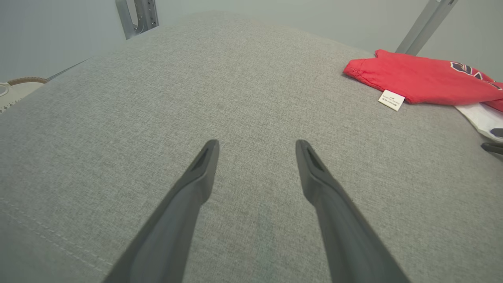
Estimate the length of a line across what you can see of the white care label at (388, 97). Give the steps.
Physical size ≈ 2.6 cm
Endpoints: (382, 94), (401, 104)
Size in pixels = √((401 - 382)² + (104 - 94)²) = 21 px
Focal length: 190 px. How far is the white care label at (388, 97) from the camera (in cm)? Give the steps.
Distance from the camera = focal length × physical size / size in pixels = 190 × 2.6 / 21 = 23.5 cm
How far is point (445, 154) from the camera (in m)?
0.199
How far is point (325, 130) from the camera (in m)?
0.198
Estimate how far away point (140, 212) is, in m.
0.136
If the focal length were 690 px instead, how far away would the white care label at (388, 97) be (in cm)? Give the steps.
Distance from the camera = focal length × physical size / size in pixels = 690 × 2.6 / 21 = 85.4 cm
